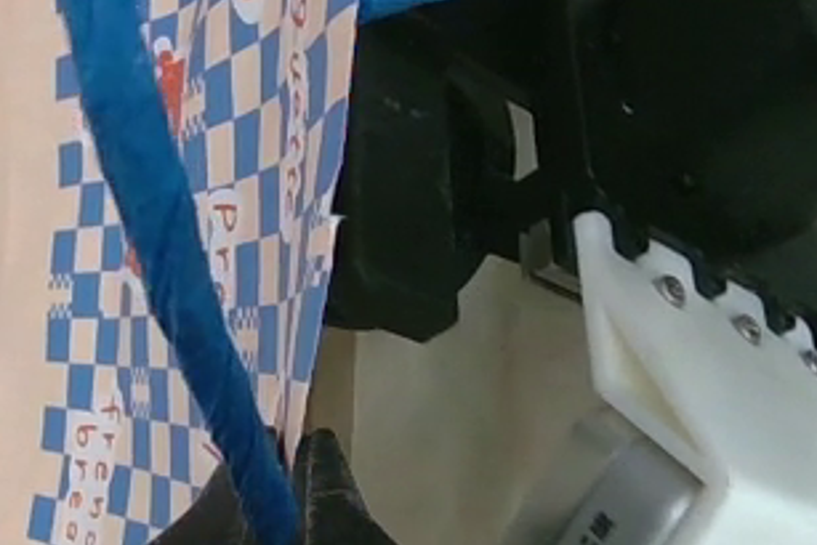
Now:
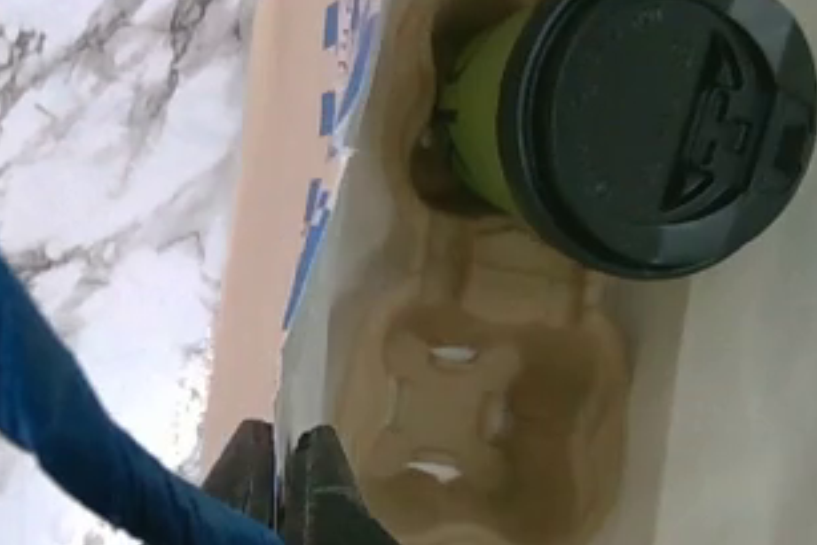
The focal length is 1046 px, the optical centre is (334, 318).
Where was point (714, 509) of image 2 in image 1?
hidden
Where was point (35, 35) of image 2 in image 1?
out of view
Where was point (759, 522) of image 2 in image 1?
hidden
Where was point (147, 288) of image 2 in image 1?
out of view
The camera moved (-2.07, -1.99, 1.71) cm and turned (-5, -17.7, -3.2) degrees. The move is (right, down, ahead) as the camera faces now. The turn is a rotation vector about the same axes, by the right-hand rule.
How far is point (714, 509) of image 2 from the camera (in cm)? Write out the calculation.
In image 1: hidden, so can't triangulate
Depth by eye ≈ 41.7 cm
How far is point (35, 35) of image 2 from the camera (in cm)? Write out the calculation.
In image 1: out of view, so can't triangulate
Depth by eye ≈ 42.6 cm
